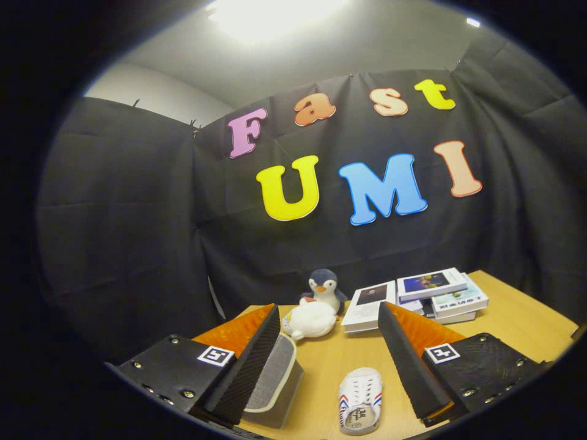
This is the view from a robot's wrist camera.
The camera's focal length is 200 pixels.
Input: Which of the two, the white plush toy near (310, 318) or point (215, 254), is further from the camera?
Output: point (215, 254)
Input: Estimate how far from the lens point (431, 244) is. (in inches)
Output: about 28.9 inches
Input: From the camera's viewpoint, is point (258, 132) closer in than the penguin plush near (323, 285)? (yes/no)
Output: no
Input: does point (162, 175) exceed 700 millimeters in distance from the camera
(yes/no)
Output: yes
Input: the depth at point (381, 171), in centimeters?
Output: about 82.8 centimeters
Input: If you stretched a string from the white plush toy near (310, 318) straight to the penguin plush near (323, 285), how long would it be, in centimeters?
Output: about 15.4 centimeters
